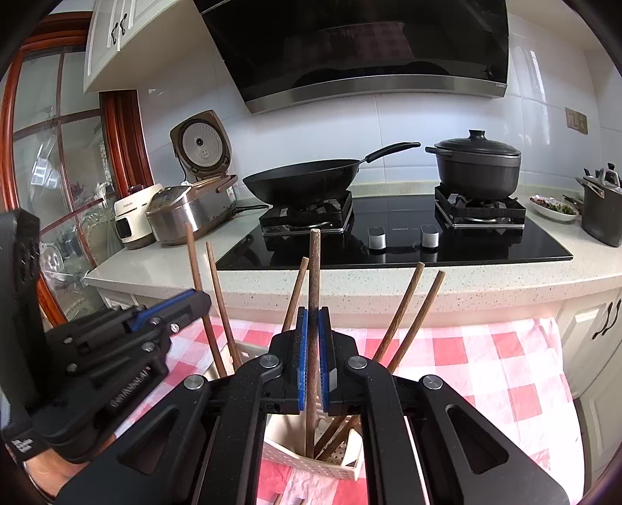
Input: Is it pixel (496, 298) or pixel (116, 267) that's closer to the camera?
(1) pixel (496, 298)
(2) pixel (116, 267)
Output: (1)
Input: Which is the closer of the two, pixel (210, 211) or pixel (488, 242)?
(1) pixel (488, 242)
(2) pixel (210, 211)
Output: (1)
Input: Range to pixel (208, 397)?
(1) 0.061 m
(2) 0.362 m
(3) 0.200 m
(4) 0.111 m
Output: (1)
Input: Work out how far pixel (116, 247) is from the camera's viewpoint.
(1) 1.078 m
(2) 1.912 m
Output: (1)
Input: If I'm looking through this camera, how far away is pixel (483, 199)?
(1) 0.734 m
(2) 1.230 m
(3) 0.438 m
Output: (3)
